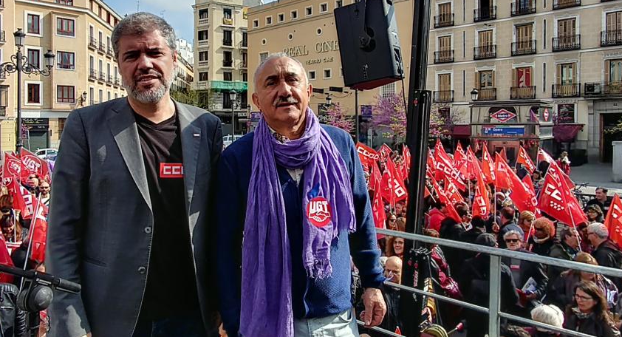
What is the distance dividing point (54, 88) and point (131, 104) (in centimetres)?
4565

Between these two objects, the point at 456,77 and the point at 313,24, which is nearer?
the point at 456,77

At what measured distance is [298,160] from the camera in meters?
2.10

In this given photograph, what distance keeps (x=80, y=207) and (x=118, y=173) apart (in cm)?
19

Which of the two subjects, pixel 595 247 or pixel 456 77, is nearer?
pixel 595 247

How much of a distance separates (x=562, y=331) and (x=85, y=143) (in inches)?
84.1

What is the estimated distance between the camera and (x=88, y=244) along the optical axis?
6.41 feet

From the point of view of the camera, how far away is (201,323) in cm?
216

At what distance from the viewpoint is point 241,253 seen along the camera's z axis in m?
2.10

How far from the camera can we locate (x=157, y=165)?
2056 millimetres

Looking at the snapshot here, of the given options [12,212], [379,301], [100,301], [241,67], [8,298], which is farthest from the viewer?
[241,67]

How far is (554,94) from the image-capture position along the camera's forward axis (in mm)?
36969

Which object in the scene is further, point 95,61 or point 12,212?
point 95,61

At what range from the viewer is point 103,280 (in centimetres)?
193

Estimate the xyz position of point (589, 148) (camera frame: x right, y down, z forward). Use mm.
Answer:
(18012, -1339, 35780)

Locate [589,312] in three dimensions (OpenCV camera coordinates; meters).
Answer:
(2.24, 1.16, 4.47)

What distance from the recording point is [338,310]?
6.97 feet

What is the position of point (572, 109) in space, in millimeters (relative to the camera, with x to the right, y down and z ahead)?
(17158, -3948, 36267)

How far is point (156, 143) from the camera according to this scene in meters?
2.09

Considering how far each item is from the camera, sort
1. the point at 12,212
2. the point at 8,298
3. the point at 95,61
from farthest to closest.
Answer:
1. the point at 95,61
2. the point at 12,212
3. the point at 8,298

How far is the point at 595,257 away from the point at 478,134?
27886mm

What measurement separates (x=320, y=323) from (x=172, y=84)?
3.84 ft

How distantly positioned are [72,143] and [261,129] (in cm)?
73
